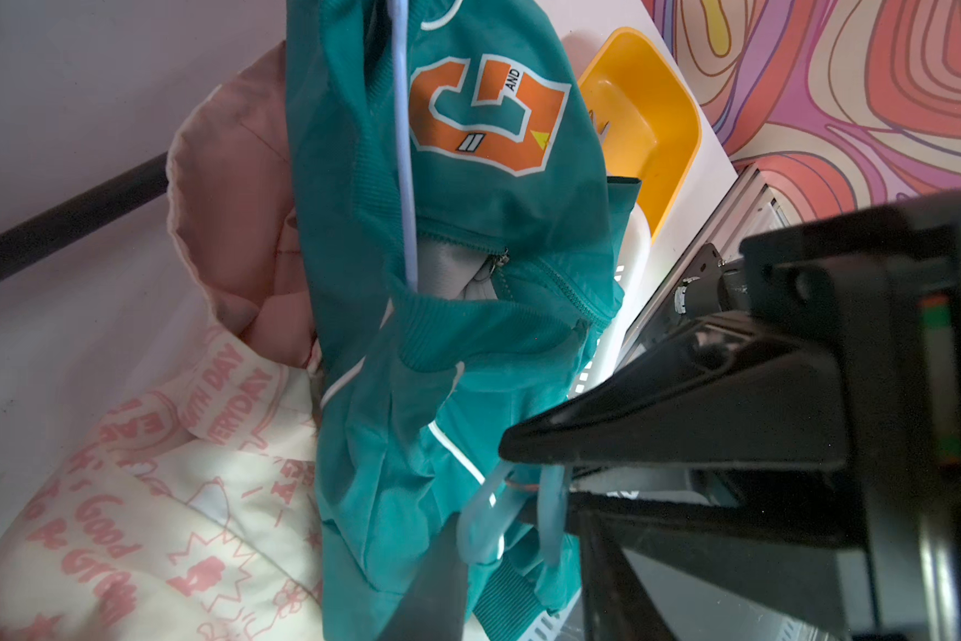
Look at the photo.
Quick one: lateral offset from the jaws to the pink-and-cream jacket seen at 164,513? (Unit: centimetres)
left: 14.0 centimeters
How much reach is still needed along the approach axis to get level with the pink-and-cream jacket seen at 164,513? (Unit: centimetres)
about 3.5 centimeters
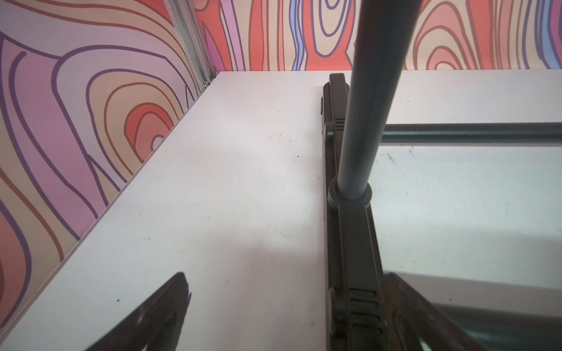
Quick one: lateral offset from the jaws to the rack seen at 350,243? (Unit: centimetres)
right: 4.6 centimeters
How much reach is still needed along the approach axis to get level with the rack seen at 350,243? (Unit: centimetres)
about 3.7 centimeters
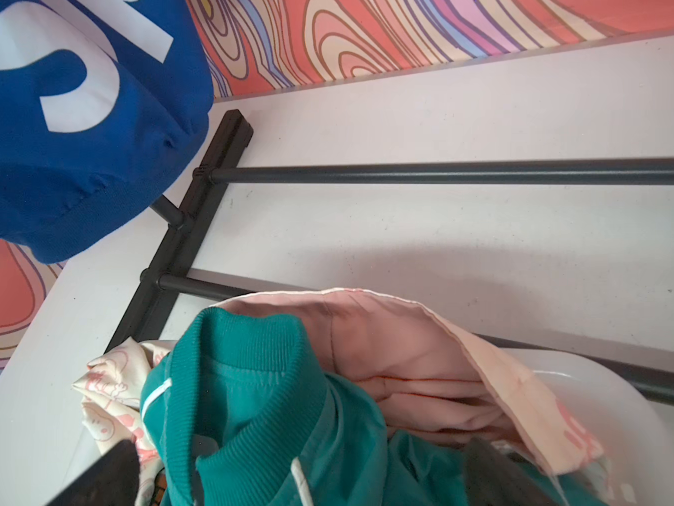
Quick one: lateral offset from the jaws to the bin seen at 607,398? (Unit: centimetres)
right: 14.2 centimeters
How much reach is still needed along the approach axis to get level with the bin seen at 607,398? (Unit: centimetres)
about 5.4 centimeters
